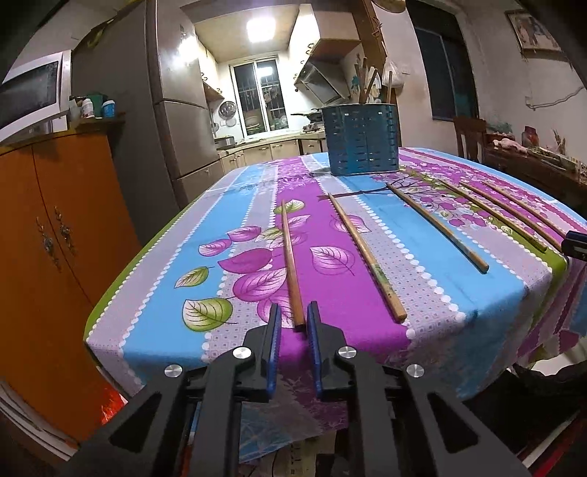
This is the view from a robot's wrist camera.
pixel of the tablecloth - (459,294)
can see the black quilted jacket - false
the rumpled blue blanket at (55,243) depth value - rumpled blue blanket not found
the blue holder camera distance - 377 mm
